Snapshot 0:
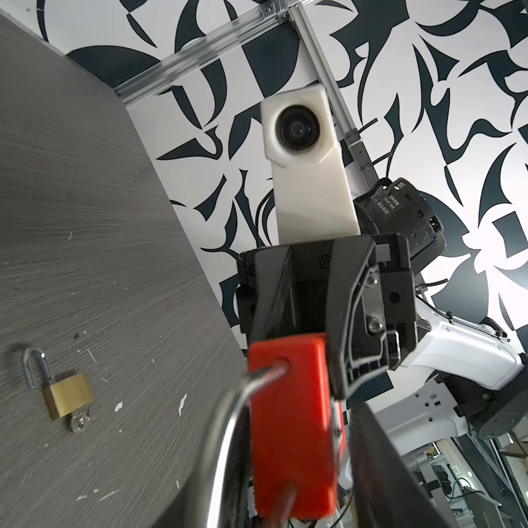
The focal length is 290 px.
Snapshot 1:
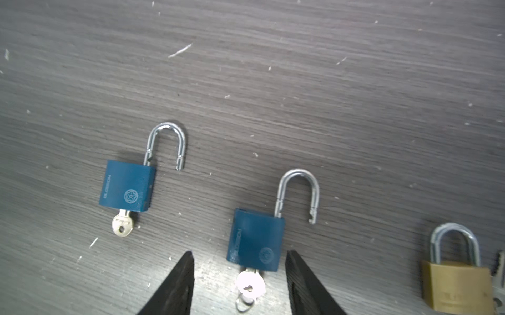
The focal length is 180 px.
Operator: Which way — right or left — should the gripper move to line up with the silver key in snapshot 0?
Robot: left
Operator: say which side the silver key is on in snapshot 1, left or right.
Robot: left
